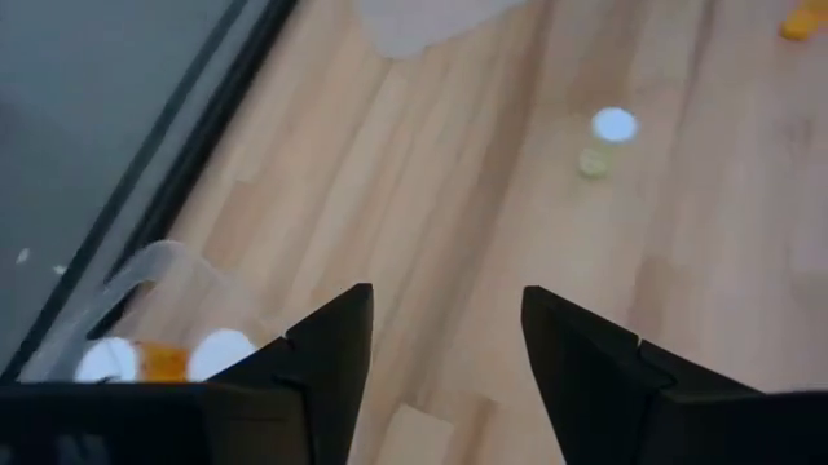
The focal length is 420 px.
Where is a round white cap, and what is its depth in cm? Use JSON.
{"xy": [225, 348], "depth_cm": 25.8}
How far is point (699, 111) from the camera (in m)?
0.34
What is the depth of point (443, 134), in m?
0.36
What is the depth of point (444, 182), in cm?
34.9
